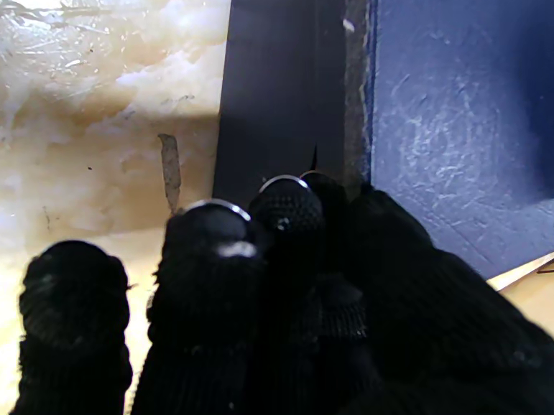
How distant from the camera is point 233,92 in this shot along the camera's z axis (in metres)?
0.181

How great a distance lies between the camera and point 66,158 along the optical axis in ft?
0.556

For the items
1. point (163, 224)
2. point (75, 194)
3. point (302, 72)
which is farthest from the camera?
point (163, 224)

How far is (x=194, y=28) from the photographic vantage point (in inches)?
6.88

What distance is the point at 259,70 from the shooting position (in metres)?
0.160

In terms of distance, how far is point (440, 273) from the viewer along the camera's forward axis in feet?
0.238

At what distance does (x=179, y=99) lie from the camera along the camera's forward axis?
0.185 meters

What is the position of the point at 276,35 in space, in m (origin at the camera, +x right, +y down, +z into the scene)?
(0.000, -0.064, 0.146)

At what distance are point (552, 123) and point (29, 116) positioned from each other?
20.5 centimetres

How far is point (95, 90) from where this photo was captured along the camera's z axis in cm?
16.4

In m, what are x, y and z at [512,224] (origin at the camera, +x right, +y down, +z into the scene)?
(0.094, 0.007, 0.157)

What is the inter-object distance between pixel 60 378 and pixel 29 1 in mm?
134

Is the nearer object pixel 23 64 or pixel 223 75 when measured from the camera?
pixel 23 64

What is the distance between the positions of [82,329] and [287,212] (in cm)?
4.7

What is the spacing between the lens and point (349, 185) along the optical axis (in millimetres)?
111

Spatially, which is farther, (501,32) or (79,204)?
(79,204)

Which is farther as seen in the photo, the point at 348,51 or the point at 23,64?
the point at 23,64

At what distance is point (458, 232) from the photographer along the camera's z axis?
5.47 inches

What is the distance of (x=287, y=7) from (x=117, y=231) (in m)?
0.131

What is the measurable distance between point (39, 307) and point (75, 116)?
11.9 cm

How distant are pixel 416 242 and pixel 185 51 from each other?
0.141m

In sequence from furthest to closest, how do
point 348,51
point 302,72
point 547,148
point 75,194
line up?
point 75,194, point 547,148, point 302,72, point 348,51

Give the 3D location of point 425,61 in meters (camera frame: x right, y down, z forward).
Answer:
(0.040, -0.040, 0.108)
